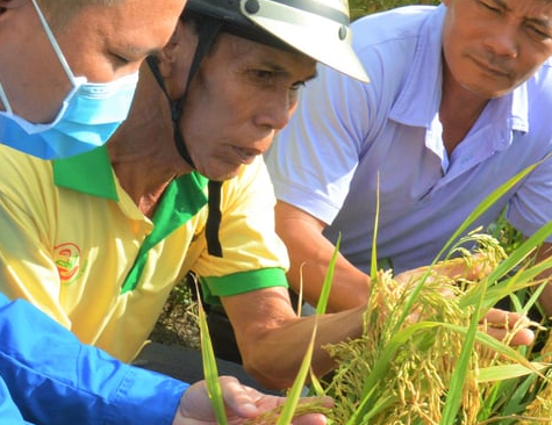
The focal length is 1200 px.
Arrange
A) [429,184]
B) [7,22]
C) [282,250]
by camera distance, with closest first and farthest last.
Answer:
1. [7,22]
2. [282,250]
3. [429,184]

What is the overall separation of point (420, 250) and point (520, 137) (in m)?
0.44

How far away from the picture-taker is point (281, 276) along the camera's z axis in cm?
276

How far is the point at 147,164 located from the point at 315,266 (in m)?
0.73

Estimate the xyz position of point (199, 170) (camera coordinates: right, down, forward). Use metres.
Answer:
(-0.15, -0.09, 2.42)

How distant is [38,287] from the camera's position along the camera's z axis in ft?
7.78

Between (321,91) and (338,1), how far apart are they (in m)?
0.78

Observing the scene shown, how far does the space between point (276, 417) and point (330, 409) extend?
3.8 inches

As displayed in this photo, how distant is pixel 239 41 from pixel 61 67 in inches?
26.9

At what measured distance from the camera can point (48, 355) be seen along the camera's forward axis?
225 centimetres

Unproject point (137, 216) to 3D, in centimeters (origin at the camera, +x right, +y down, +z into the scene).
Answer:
(-29, 1, 248)

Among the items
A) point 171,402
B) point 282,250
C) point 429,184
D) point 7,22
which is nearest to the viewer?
point 7,22

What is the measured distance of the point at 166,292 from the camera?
2683mm

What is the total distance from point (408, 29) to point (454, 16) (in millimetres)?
158

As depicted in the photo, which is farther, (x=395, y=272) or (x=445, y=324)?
(x=395, y=272)

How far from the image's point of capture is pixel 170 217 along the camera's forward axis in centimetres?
258

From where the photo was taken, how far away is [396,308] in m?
2.01

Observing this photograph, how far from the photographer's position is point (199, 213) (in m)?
2.66

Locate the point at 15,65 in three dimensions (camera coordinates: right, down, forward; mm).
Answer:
(-379, -214, 1740)

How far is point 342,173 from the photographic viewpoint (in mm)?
3210

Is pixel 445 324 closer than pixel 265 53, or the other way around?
pixel 445 324

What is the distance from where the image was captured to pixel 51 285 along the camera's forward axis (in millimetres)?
2395
